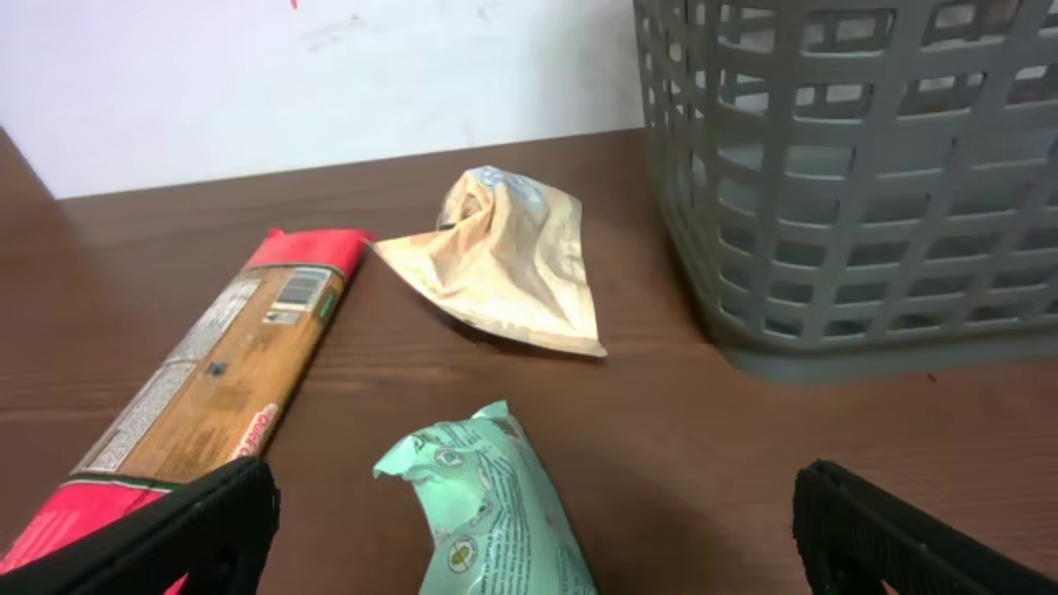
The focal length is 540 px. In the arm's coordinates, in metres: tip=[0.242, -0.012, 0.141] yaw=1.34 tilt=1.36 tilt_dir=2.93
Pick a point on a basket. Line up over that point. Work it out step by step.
Basket: pixel (852, 182)
Going straight down, the gripper lands: below the picture
Error right in the picture: about 0.121 m
Error up in the picture: about 0.134 m
Picture right, in the arm's axes = (cos(yaw), sin(yaw)) = (cos(1.34), sin(1.34)) = (0.229, 0.973)
Picture up, in the arm's axes = (-sin(yaw), cos(yaw)) = (-0.973, 0.229)
Move = error right * picture right + error up * picture up = 0.121 * (0.229, 0.973) + 0.134 * (-0.973, 0.229) = (-0.103, 0.148) m
Target = tip + move = (0.242, -0.012) + (-0.103, 0.148) = (0.139, 0.136) m
Length of the move = sqrt((-0.103)^2 + 0.148^2) = 0.180 m
Lined up before moving (within 0.02 m)? 0.180 >= 0.02, so no
